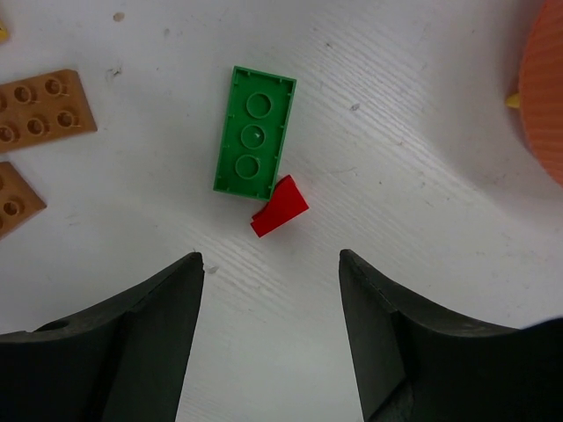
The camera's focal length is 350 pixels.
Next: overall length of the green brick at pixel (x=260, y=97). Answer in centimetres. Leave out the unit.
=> 6.3
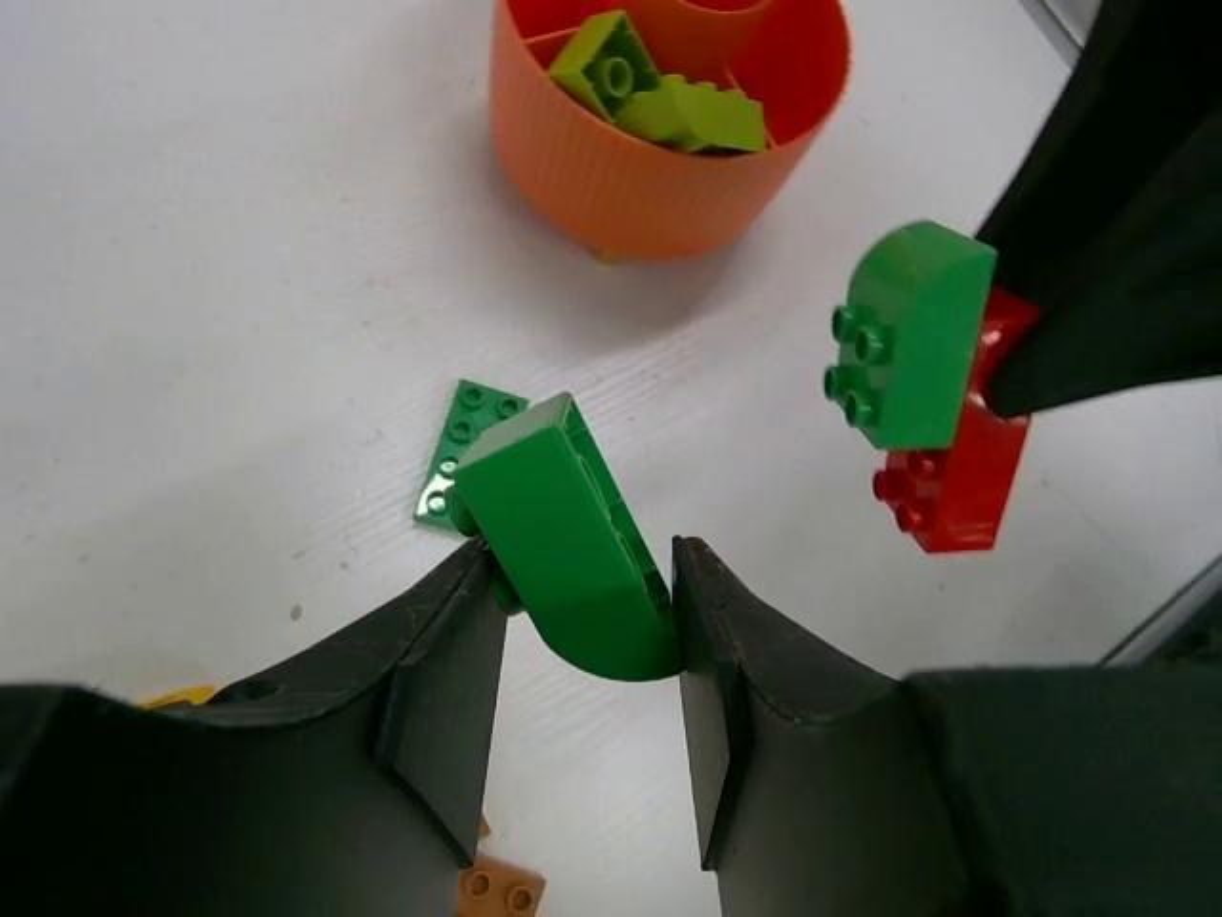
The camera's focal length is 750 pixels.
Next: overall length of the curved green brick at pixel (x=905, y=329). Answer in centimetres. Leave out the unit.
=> 5.4
